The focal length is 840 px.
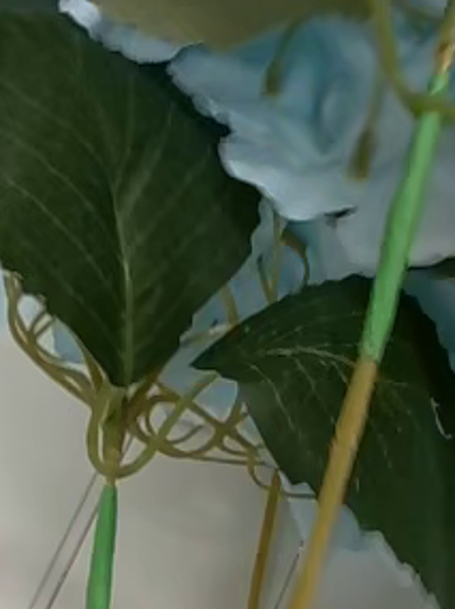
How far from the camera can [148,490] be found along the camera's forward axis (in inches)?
9.05

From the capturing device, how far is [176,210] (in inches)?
5.71

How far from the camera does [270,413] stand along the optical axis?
14.6 centimetres

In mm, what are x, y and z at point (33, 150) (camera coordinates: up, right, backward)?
(24, -31, -140)

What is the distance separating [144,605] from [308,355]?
10.6cm

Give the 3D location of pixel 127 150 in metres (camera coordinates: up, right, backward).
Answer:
(0.025, -0.017, -0.144)

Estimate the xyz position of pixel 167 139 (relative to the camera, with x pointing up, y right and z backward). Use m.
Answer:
(0.027, -0.010, -0.147)

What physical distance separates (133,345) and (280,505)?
0.107 m

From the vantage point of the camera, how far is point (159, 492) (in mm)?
230

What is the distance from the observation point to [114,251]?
140mm

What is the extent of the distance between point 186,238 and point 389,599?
0.134 metres

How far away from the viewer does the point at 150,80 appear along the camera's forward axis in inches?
5.83

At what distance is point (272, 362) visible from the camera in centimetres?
15.0

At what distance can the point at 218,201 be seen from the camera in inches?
5.87

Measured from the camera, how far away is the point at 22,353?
0.784 feet
